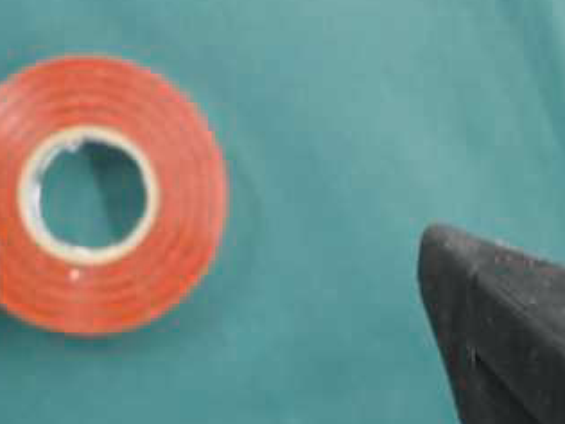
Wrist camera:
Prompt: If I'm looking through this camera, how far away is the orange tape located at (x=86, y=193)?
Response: 12.7 inches

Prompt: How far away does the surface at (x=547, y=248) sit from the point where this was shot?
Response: 13.4 inches

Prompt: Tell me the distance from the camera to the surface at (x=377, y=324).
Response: 13.2 inches

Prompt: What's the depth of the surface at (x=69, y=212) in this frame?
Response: 12.7 inches

